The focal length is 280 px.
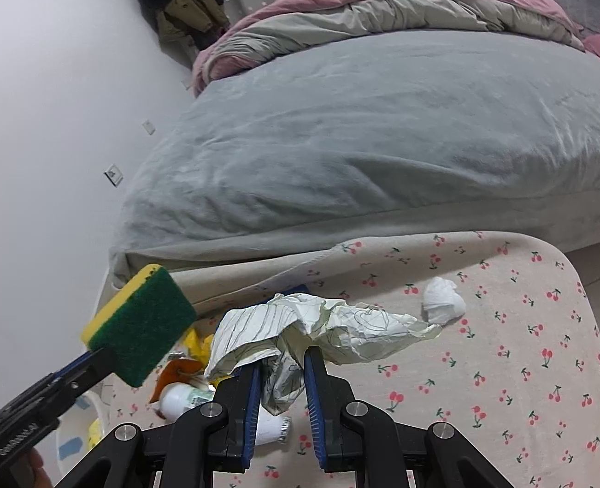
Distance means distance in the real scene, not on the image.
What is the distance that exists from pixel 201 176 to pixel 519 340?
0.348 m

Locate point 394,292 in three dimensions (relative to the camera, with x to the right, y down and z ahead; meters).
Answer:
(0.092, 0.045, 0.263)

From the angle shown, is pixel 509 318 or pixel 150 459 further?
pixel 509 318

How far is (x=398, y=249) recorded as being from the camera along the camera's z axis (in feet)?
0.807

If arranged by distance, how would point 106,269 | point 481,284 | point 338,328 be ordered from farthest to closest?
point 106,269 → point 481,284 → point 338,328

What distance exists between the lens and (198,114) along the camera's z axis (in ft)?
1.536

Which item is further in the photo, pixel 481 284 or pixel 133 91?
pixel 133 91

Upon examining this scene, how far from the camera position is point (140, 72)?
1383 mm

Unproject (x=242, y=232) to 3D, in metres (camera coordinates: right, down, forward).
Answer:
(-0.055, -0.011, 0.267)

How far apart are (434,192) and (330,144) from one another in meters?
0.109

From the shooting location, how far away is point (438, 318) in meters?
0.223

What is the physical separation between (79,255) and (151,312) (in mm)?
891

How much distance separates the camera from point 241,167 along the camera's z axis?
0.276 m

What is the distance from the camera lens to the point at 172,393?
7.91 inches

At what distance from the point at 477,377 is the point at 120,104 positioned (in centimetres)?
171.0

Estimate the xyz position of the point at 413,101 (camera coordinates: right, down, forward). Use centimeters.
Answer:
(14.2, -18.2, 30.6)

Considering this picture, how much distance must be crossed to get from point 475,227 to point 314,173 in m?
0.170

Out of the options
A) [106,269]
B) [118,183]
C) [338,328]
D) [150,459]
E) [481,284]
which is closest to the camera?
[150,459]

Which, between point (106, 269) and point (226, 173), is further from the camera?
point (106, 269)

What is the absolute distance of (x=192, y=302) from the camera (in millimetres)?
280

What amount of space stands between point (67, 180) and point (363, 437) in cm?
118.3

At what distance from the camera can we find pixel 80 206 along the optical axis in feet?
2.740

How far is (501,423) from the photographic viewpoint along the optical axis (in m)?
0.153
